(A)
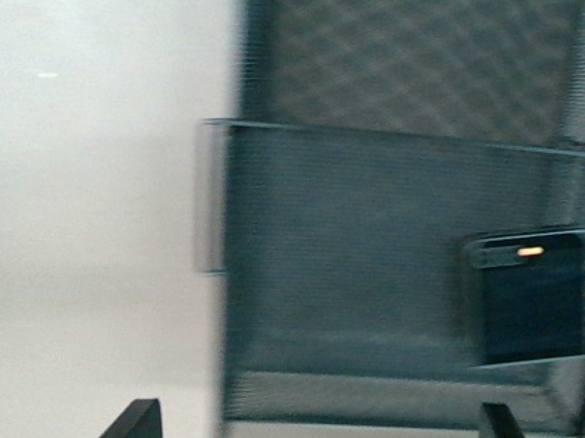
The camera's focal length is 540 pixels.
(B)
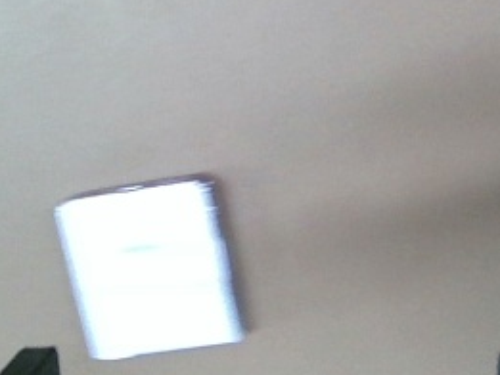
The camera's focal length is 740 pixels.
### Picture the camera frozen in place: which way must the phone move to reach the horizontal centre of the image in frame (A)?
Left

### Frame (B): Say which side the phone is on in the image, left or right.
Left

